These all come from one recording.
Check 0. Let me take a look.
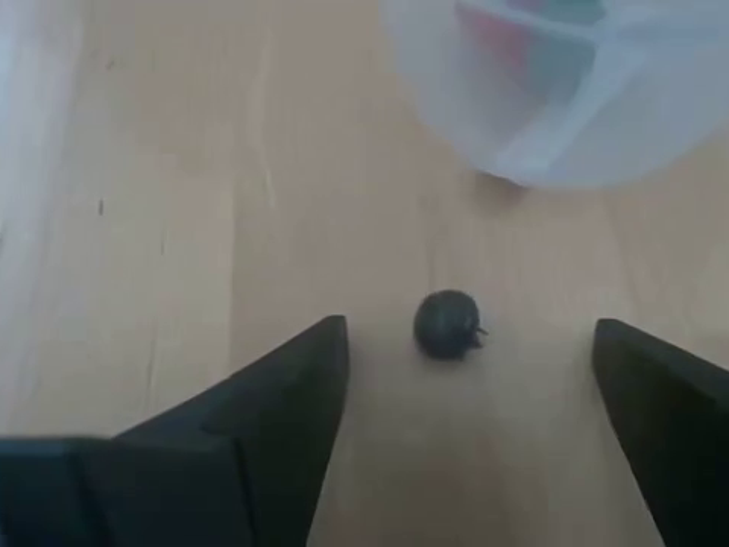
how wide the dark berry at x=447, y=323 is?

~1.5 cm

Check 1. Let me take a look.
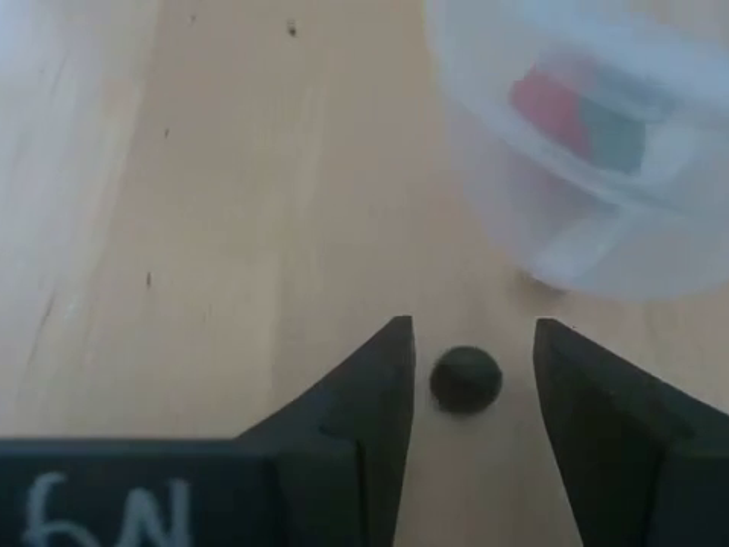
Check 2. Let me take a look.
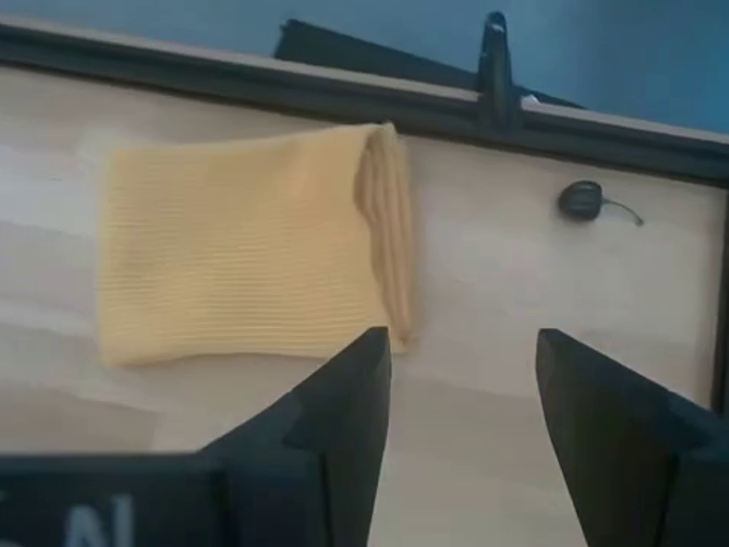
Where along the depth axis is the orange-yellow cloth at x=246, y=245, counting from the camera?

~26.9 cm

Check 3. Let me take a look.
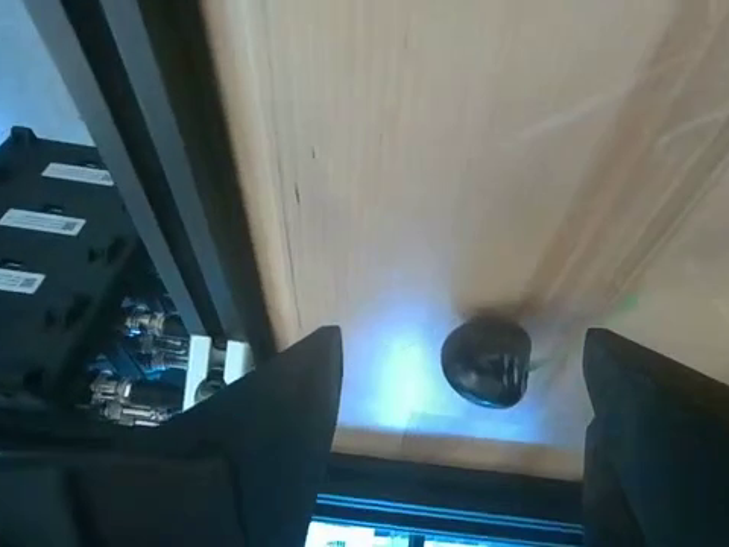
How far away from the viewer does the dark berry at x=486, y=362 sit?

~12.4 cm

